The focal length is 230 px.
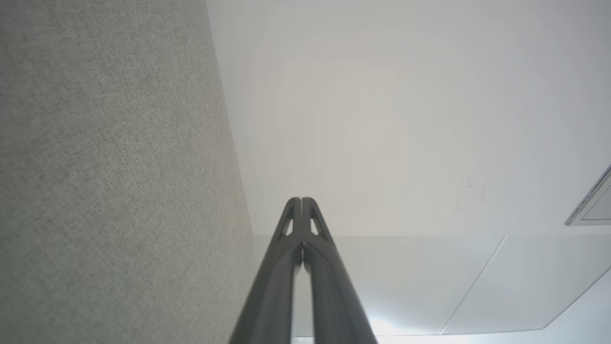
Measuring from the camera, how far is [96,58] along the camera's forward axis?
127 mm

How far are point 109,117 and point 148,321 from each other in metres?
0.15

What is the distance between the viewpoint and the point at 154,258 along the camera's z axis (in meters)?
0.17

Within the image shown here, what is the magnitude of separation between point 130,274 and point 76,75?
127mm

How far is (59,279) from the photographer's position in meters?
0.11

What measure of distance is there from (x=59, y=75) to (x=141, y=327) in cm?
17.0

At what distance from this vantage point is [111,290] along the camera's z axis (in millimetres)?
139

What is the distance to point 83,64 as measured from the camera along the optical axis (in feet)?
0.40

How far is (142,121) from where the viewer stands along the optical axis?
0.534ft

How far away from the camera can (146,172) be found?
16.7cm

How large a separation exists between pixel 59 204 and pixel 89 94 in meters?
0.06

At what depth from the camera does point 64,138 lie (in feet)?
0.37

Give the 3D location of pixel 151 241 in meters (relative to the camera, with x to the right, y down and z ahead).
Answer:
(-0.115, 0.057, 0.172)

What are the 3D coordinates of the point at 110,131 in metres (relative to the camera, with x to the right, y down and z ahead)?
(-0.119, -0.020, 0.138)

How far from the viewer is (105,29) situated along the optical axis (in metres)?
0.13

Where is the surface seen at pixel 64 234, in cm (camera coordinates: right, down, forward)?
(-12.4, 3.6, 11.3)

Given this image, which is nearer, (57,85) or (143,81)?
(57,85)

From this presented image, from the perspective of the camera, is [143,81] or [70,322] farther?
[143,81]

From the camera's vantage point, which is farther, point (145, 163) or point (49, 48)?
point (145, 163)

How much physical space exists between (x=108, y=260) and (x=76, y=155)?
0.07 metres

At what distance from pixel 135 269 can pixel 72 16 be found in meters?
0.16
